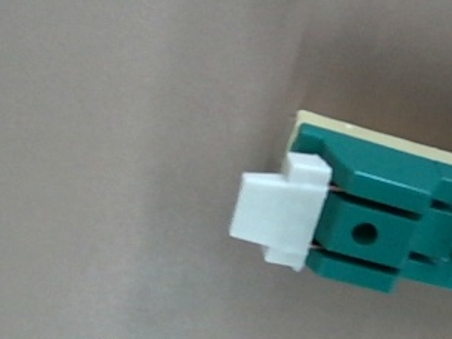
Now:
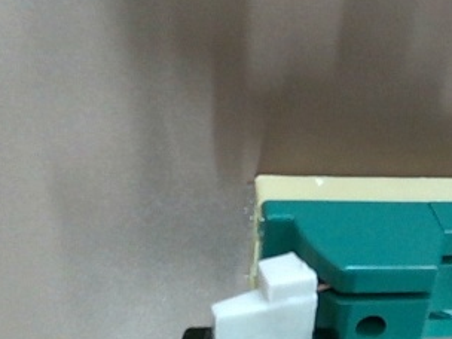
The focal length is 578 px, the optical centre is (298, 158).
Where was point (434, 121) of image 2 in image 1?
out of view
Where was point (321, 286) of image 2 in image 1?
[333, 187]
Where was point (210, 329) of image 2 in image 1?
[235, 203]
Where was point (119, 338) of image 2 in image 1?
[149, 231]
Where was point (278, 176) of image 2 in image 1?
[316, 114]
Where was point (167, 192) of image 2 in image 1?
[224, 106]
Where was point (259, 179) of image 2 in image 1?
[300, 112]
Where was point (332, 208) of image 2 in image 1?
[354, 141]
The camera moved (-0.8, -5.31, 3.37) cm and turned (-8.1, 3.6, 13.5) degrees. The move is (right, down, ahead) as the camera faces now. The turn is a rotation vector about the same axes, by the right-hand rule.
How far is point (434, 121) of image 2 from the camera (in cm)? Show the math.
Same point in image 1: out of view, so can't triangulate
Estimated depth: about 18.4 cm
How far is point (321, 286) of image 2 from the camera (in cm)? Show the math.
Same point in image 1: (333, 187)
Lens distortion: small
With the camera's turn undone = (333, 187) rotated by (8.1, -3.6, -13.5) degrees = (293, 101)
Shift in y = 101 - 286 = -185 px
Pixels from centre = 101 - 158 = -57 px
Depth = (focal length * move down - pixels from centre * move ahead) / shift = (578 * (-5.31) - (-57) * 3.37) / (-185) = (-3069.18 - (-192.09)) / (-185) = -2877.09 / (-185) = 15.6 cm
